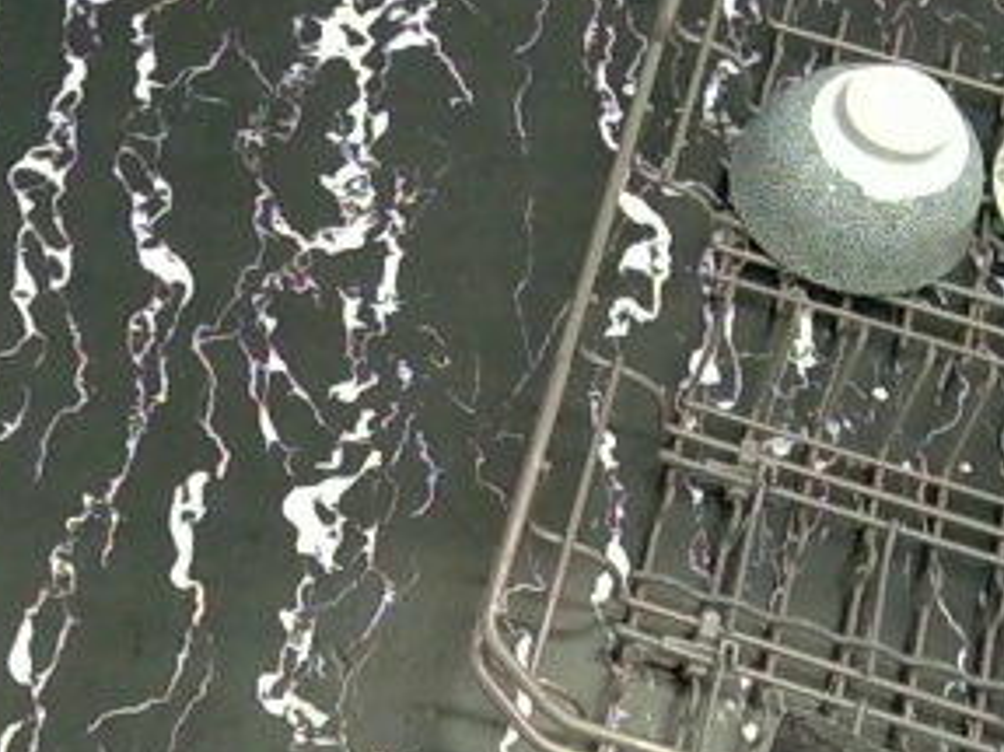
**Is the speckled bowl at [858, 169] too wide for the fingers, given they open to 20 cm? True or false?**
false

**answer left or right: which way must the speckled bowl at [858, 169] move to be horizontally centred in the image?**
left

